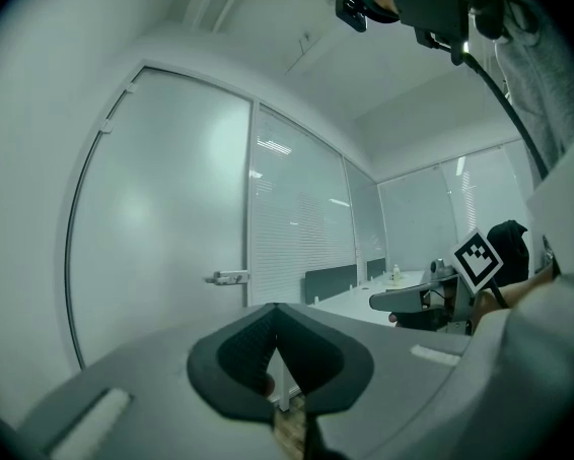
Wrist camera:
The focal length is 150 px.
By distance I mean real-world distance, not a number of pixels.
1. Could you work out the distance between pixel column 200, row 245 and pixel column 379, row 217?
252.3 cm.
2. need distance pixel column 243, row 204 to pixel column 363, row 100
295.5 cm.
3. From where this photo was taken, how far away is pixel column 243, row 204?
84.7 cm.
